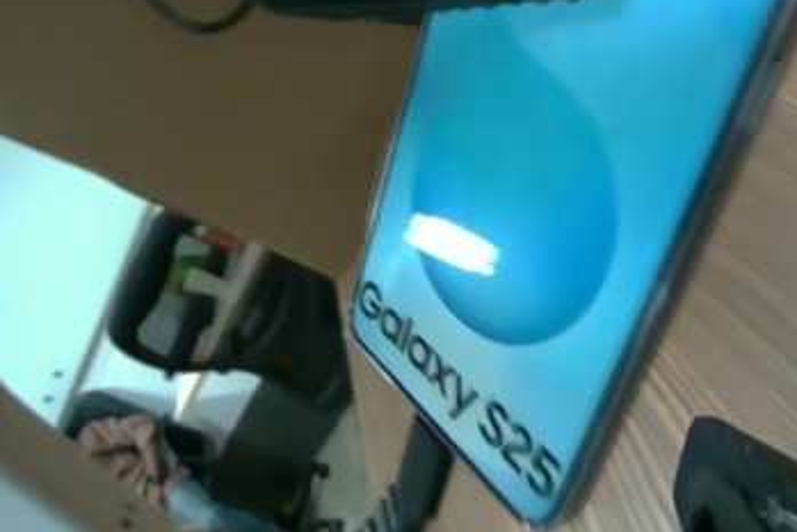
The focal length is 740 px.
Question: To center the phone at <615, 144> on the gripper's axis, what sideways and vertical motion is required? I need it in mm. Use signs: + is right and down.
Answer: +43, -30

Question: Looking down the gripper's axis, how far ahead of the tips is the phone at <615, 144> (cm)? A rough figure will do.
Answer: 3

